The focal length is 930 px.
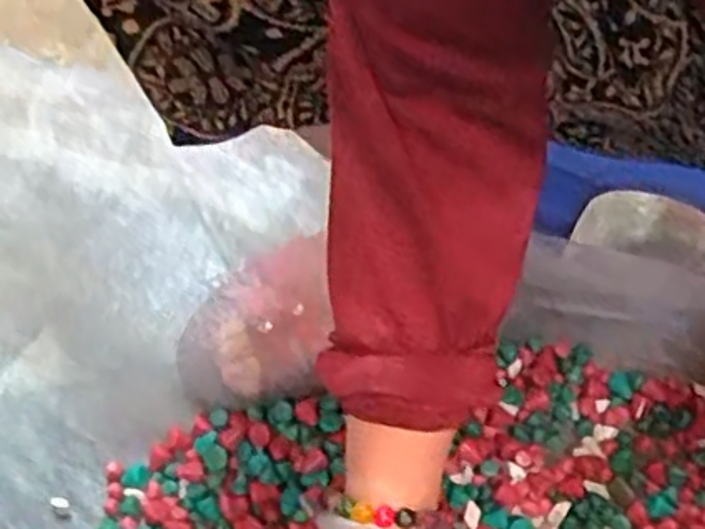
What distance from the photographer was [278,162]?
0.58 metres

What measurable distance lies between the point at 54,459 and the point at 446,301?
31.2 cm

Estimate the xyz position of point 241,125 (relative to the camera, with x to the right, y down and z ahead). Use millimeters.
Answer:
(-52, -65, 452)

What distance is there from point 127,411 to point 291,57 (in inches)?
10.48

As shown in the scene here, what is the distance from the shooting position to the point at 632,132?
19.88 inches

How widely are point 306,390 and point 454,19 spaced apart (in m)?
0.29

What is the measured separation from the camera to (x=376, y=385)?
390 mm

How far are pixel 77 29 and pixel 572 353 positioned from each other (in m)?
0.66

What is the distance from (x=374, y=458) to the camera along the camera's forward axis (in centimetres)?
41.8

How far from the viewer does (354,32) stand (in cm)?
34.8

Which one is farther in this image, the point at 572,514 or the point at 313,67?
the point at 572,514

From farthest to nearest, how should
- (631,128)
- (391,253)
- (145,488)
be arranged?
(145,488) → (631,128) → (391,253)

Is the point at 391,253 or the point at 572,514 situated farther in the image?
the point at 572,514

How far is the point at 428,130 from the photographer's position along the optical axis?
363mm

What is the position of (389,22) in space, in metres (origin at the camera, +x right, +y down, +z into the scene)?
(0.013, -0.084, 0.336)

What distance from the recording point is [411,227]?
0.37m

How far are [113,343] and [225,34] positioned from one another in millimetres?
261

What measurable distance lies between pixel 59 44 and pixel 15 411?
0.52 meters

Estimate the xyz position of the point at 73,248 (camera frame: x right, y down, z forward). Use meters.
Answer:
(-0.178, -0.009, 0.611)

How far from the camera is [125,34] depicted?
42.2cm

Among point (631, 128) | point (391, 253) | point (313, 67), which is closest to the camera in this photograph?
point (391, 253)

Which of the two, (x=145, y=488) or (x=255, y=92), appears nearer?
(x=255, y=92)

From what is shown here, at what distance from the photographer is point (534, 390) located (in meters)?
0.57
